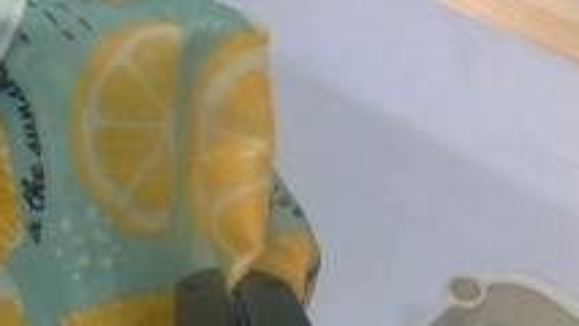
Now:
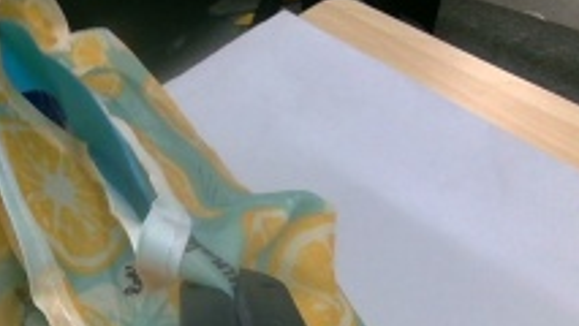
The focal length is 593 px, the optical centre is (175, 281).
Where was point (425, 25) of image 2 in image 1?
out of view
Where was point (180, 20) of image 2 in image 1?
out of view
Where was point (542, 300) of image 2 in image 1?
[509, 192]
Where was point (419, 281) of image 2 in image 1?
[378, 180]
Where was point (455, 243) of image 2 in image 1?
[415, 138]
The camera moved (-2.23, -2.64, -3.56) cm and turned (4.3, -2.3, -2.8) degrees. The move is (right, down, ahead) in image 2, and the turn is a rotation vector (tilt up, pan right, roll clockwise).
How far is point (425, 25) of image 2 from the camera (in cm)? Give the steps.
Match in image 1: out of view, so can't triangulate
Depth ~ 132.4 cm
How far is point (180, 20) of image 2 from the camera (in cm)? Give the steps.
Match in image 1: out of view, so can't triangulate
Depth ~ 155.4 cm
